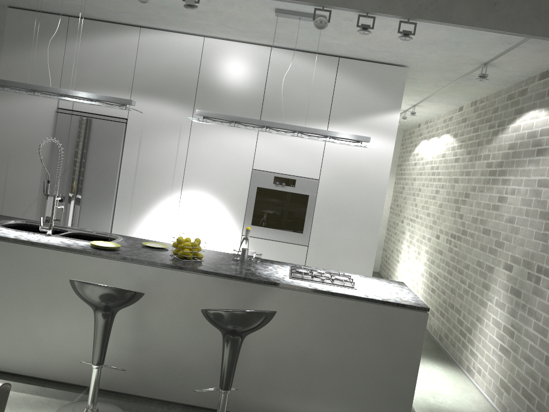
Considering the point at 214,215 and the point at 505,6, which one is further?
the point at 214,215

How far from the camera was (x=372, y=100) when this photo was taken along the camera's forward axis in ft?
17.9

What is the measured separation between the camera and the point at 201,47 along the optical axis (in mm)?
5507

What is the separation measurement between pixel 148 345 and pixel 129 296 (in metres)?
0.73

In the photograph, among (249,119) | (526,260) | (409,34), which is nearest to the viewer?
(409,34)

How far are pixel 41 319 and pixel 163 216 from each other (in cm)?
203

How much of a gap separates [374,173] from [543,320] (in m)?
2.11

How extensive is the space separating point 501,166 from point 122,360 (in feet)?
13.3

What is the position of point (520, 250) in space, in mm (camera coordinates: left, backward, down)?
(-2154, -4724, 392)

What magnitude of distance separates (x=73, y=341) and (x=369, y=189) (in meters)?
3.17

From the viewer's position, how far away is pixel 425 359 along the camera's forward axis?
19.0 ft

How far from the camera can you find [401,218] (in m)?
9.88

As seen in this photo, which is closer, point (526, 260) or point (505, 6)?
point (505, 6)

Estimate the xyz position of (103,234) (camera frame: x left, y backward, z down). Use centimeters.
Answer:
(146, -454, 24)

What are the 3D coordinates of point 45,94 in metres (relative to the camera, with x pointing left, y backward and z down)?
(1.92, -4.46, -0.94)

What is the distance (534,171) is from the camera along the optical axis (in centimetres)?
469

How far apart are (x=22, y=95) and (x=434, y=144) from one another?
19.1 feet

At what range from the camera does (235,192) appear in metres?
5.58

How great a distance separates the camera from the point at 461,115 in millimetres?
7156

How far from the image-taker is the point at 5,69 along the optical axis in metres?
5.60

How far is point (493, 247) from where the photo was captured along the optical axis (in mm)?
5351

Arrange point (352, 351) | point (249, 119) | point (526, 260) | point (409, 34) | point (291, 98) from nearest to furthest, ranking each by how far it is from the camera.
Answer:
point (352, 351)
point (409, 34)
point (249, 119)
point (526, 260)
point (291, 98)

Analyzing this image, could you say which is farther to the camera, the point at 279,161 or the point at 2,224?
the point at 279,161
